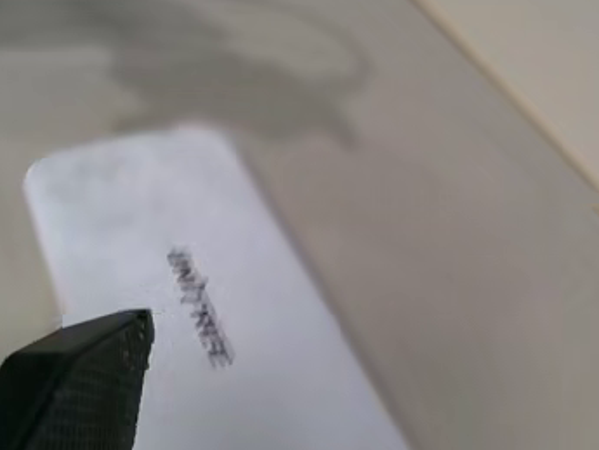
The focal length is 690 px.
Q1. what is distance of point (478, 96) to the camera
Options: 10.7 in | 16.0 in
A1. 16.0 in

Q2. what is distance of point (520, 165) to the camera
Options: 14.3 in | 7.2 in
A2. 14.3 in

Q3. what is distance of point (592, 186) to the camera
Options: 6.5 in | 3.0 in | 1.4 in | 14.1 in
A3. 14.1 in

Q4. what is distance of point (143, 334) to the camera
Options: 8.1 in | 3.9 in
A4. 3.9 in

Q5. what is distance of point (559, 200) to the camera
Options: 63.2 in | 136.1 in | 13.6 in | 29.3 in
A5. 13.6 in

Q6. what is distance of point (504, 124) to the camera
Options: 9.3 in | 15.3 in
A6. 15.3 in

